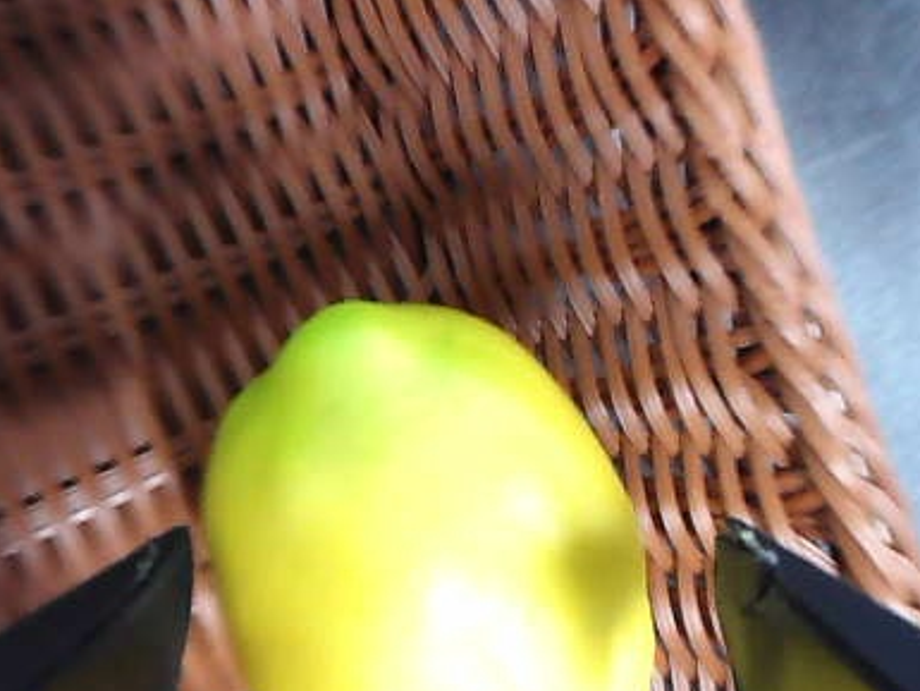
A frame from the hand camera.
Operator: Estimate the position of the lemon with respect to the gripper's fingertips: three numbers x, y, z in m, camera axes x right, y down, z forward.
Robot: (-0.003, -0.001, -0.011)
